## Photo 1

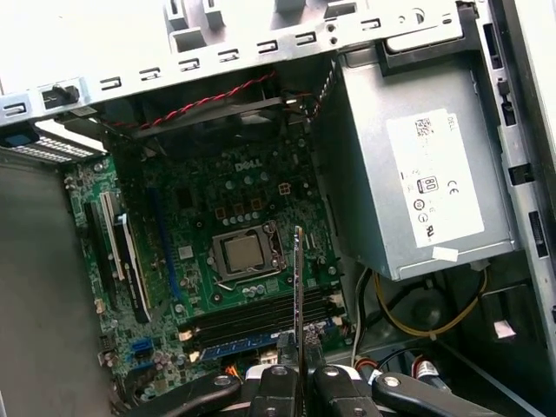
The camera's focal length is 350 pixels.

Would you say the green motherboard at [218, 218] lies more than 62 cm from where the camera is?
no

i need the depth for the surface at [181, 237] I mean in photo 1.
approx. 34.4 cm

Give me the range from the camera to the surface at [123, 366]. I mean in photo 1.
approx. 33.7 cm

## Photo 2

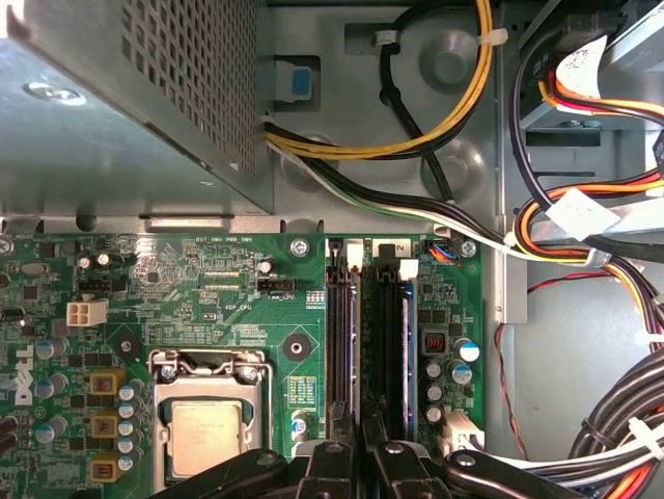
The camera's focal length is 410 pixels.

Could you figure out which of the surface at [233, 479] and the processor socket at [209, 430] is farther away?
the processor socket at [209, 430]

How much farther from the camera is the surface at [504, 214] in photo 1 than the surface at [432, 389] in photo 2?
4.0 cm

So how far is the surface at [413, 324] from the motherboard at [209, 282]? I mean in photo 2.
approx. 8.9 cm

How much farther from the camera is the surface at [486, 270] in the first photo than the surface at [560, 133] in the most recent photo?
8.5 cm

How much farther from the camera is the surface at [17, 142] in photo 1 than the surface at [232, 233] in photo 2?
3.5 cm

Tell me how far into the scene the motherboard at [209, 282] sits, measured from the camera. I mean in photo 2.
approx. 18.0 cm

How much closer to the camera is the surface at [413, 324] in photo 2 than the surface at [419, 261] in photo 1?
5.1 cm

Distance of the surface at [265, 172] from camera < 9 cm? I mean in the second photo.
no

